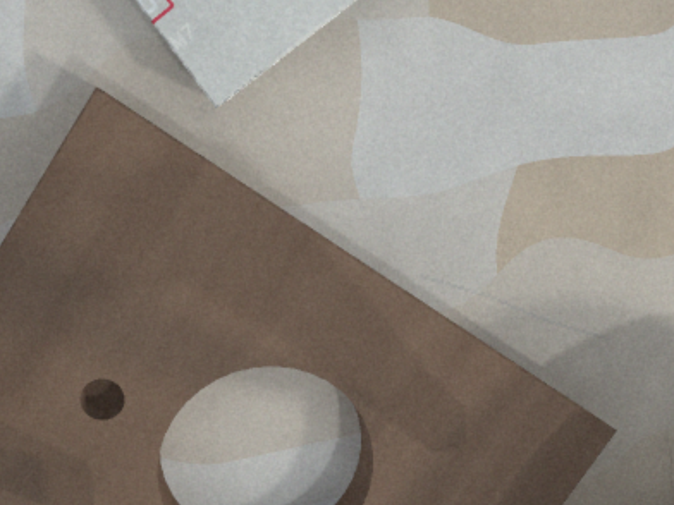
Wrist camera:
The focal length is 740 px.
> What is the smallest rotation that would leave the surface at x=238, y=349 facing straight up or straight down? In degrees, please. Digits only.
0
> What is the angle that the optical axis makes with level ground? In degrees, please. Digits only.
76
